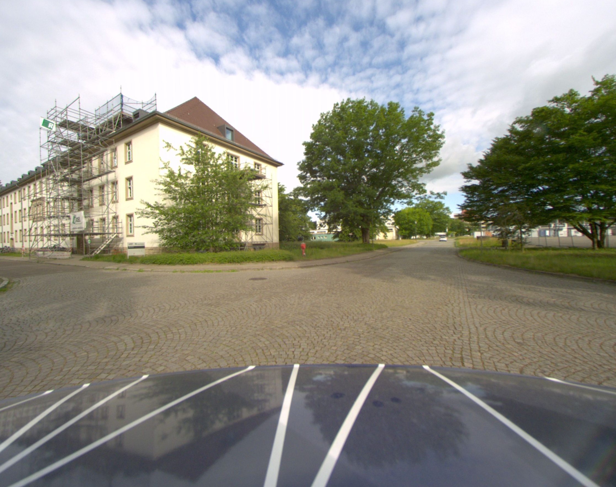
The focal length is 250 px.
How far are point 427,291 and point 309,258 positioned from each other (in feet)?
36.0

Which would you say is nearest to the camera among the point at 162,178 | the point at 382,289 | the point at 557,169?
the point at 382,289

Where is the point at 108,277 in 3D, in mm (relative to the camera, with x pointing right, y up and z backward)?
(-9943, -1686, -12098)

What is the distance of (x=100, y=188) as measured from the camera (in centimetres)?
2625

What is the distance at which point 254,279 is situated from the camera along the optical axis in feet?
35.4

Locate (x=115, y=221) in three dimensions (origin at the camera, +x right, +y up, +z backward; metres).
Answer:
(-19.91, 2.26, -24.97)

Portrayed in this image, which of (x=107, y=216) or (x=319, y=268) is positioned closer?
(x=319, y=268)

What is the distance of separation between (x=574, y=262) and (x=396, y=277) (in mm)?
9063

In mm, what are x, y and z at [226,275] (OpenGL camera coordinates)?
(-4145, -1608, -12485)

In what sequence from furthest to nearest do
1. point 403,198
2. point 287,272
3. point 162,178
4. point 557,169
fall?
point 403,198
point 162,178
point 557,169
point 287,272

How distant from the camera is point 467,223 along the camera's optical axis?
2313 centimetres

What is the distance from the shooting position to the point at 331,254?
2110 cm

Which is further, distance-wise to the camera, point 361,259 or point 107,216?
point 107,216

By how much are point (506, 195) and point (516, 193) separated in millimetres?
767

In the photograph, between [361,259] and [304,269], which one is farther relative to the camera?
[361,259]

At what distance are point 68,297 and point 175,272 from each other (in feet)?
19.5

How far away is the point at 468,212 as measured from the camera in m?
21.8

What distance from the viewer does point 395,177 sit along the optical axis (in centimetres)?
3071

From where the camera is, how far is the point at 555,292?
789 cm

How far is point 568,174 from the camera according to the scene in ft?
52.8

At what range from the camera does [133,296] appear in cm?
749

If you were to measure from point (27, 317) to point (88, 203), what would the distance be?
29.6 meters

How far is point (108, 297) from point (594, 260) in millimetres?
21070
